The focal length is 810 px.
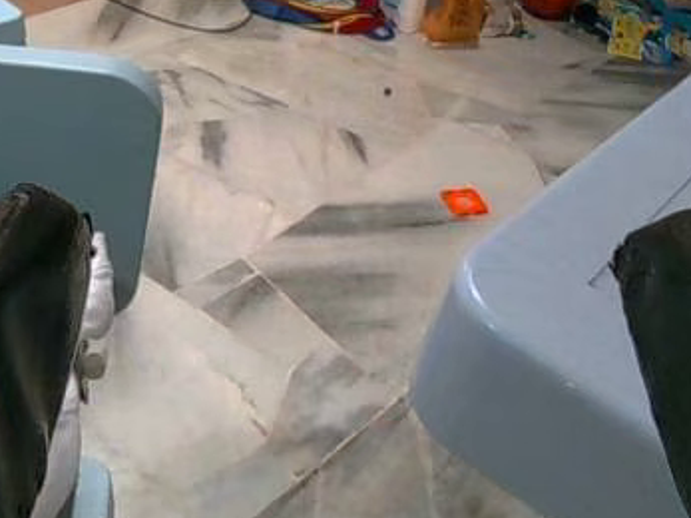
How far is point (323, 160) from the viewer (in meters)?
1.52

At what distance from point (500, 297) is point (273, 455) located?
34.88 inches

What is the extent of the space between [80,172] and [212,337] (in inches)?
27.56

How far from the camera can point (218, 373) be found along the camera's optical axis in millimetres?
1100

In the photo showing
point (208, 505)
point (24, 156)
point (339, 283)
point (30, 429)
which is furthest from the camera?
point (339, 283)

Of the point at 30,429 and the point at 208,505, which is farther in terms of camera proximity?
the point at 208,505

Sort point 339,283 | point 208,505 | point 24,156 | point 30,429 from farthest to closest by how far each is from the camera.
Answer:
point 339,283, point 208,505, point 24,156, point 30,429

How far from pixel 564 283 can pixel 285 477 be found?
86.3 cm

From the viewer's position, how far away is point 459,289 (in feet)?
0.58

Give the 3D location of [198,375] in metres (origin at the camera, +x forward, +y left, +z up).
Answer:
(1.095, 0.202, -0.158)

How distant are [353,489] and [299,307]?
0.31 metres

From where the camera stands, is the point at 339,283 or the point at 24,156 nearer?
the point at 24,156

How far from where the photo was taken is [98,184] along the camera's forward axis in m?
0.47

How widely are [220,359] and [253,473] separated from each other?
18.5 centimetres

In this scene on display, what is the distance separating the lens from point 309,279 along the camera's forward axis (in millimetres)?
1268

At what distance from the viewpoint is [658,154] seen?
0.23 meters

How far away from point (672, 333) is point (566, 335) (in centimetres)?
7.9

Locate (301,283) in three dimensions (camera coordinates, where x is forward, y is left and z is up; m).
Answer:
(1.262, 0.071, -0.039)

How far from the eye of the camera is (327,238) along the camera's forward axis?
1.35 m

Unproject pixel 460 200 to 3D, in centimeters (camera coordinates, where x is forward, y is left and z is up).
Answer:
(148.5, -20.7, 10.7)

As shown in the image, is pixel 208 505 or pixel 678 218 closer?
pixel 678 218

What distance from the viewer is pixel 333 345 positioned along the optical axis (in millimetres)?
1175

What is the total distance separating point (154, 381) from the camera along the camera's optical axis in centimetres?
107.4
